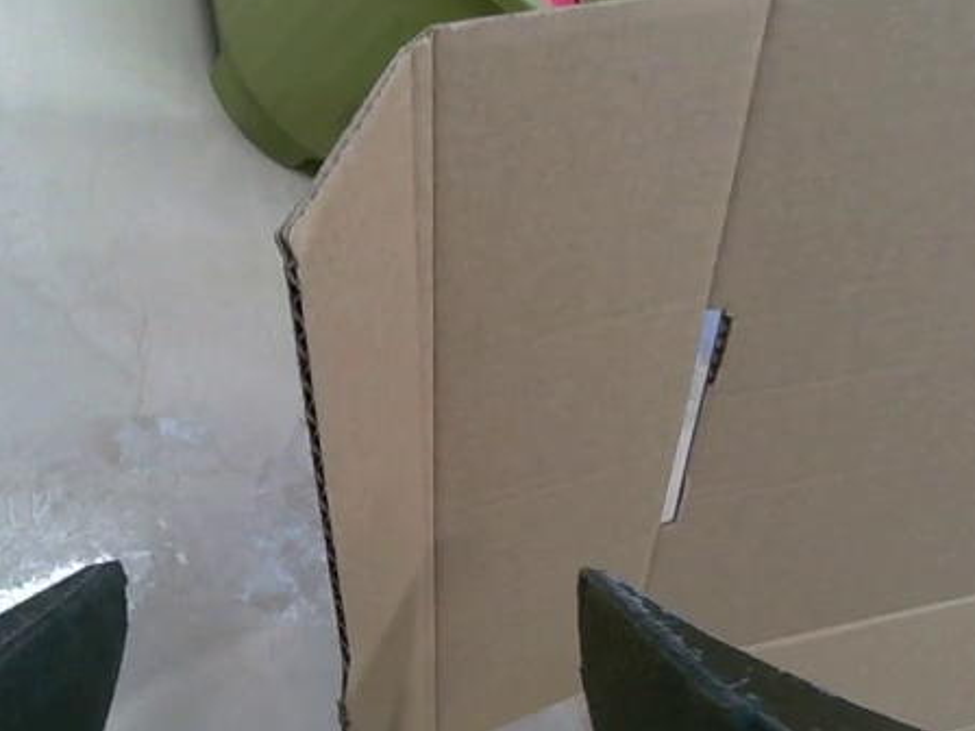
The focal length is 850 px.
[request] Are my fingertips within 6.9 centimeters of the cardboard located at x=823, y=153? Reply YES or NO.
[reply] NO.
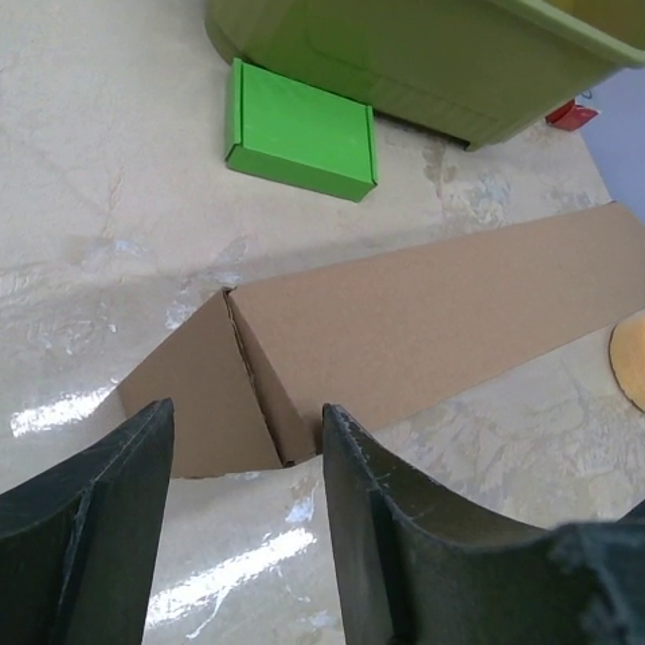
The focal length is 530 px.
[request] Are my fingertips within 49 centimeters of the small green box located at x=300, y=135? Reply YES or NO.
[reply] YES.
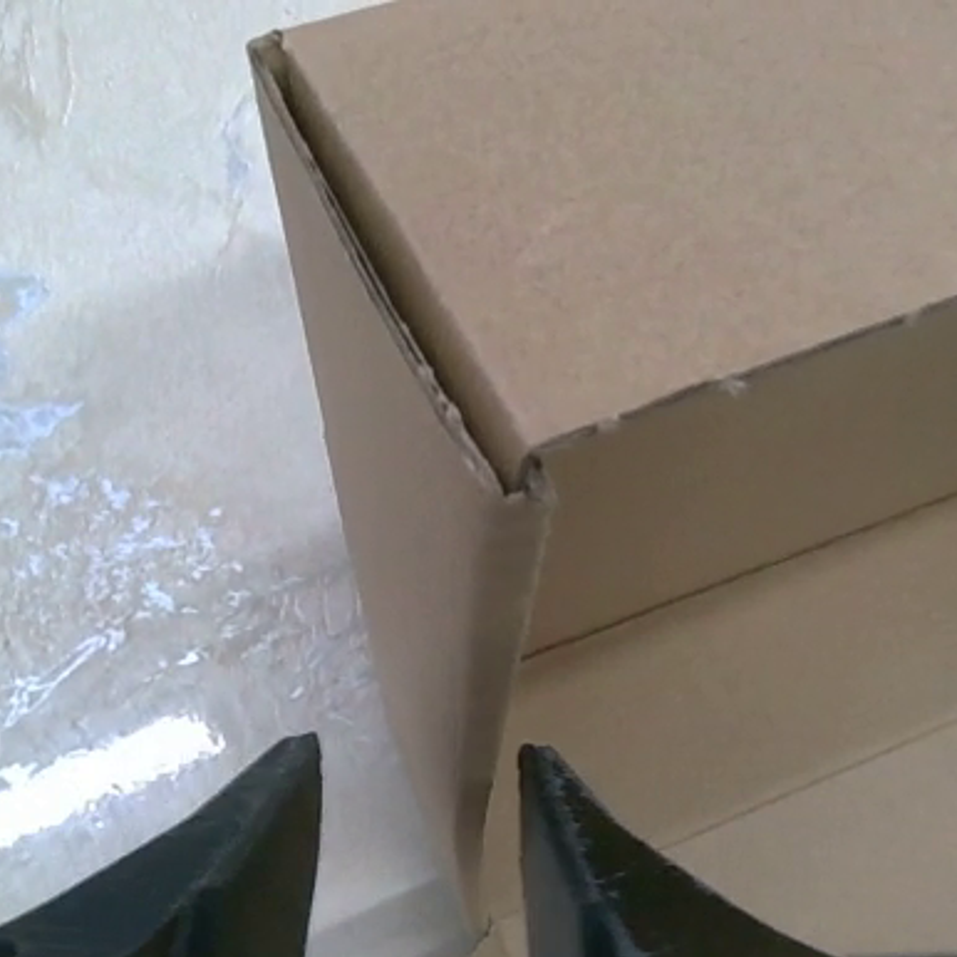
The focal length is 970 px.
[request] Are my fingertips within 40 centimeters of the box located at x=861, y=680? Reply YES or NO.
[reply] YES.
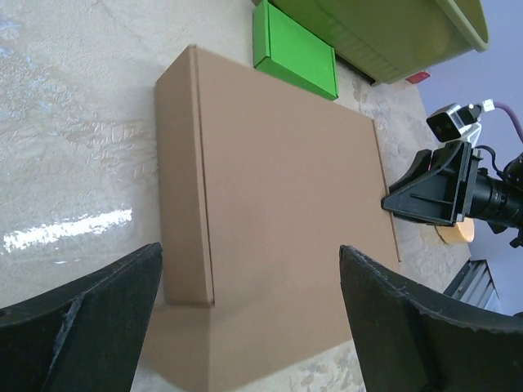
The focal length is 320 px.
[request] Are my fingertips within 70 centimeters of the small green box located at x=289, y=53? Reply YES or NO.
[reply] YES.
